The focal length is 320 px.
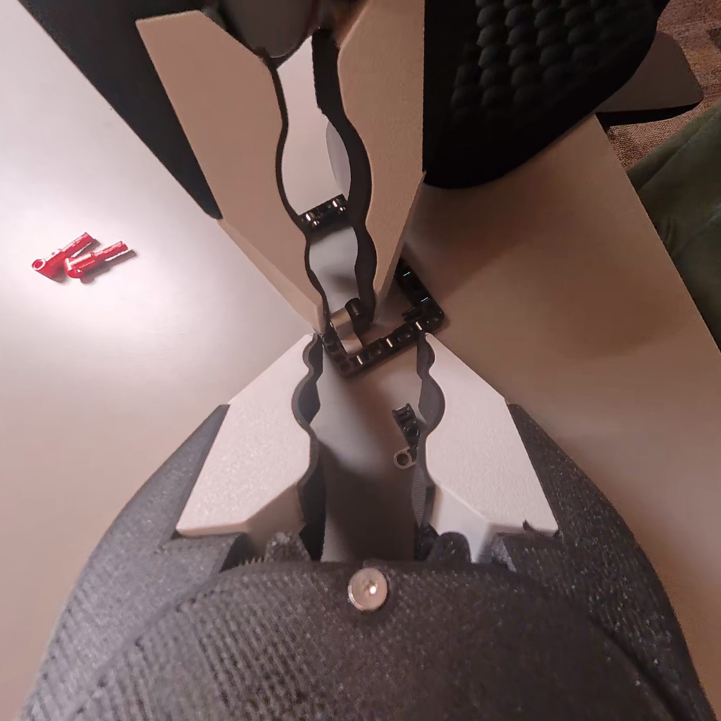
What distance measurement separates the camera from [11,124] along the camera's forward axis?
22.0 cm

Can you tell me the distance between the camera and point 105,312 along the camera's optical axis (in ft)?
0.570

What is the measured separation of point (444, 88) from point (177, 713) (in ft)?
0.460

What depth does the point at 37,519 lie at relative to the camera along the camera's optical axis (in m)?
0.145

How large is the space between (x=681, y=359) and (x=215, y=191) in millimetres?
199

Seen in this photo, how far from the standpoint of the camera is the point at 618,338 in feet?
0.487

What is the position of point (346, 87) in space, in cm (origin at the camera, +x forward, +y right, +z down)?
(8.8, -0.3, -7.1)

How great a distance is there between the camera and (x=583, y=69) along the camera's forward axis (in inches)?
6.78

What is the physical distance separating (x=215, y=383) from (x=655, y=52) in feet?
1.507

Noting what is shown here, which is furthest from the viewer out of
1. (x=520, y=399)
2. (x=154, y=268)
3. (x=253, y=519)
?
(x=154, y=268)

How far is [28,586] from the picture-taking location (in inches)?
5.41

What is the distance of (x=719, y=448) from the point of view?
13.1 cm

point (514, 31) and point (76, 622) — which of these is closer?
point (76, 622)

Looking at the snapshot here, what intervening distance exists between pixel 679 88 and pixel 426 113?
0.355 meters

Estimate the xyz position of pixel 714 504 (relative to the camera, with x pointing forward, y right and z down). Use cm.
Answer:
(12.5, 14.4, 5.9)

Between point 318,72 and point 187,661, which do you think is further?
point 318,72

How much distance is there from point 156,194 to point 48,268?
0.224ft

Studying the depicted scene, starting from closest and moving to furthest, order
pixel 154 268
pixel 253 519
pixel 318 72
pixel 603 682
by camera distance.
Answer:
pixel 603 682 < pixel 253 519 < pixel 318 72 < pixel 154 268

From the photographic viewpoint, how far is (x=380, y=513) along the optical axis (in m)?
0.135

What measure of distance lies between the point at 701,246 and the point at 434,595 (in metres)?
0.211

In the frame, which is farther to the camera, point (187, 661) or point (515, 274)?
point (515, 274)

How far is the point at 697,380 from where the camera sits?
0.459 feet

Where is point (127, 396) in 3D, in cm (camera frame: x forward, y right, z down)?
(15.9, -11.1, 1.8)
